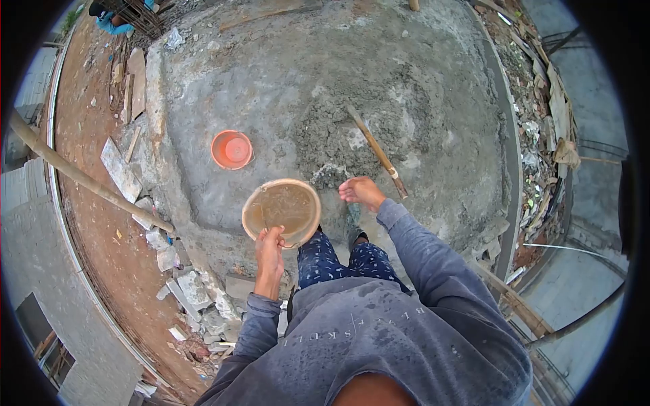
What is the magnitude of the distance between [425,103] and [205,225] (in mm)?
1753

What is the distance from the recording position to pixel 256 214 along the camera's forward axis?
72.2 cm

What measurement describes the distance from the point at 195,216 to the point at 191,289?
668mm

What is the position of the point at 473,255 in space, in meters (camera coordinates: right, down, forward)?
(1.292, 0.386, 1.342)

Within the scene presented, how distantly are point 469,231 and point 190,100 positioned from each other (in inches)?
101.74

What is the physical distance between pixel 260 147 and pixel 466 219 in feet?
6.067

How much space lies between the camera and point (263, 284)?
414 millimetres

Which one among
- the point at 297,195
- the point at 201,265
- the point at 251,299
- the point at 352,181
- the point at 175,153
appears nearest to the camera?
the point at 251,299

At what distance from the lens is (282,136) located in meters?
1.274

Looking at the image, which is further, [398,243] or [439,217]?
[439,217]

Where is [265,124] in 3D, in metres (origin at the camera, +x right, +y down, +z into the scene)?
(-0.340, -0.544, 1.241)

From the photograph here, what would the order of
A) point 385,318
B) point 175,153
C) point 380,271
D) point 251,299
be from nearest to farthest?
1. point 385,318
2. point 251,299
3. point 380,271
4. point 175,153

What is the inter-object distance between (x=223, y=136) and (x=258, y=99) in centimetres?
33.0

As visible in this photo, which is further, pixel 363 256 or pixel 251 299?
pixel 363 256

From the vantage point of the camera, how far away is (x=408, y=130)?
1268 millimetres

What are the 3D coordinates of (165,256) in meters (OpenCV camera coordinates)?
(-1.419, 0.442, 1.517)

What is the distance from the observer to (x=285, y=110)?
4.043 feet

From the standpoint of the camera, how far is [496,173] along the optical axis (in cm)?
153.5

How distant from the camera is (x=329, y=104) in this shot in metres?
1.165

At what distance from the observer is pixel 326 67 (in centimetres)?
116.9

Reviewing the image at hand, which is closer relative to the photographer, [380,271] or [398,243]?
[398,243]

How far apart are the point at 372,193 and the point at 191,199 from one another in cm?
131.2

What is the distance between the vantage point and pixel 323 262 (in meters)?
0.671
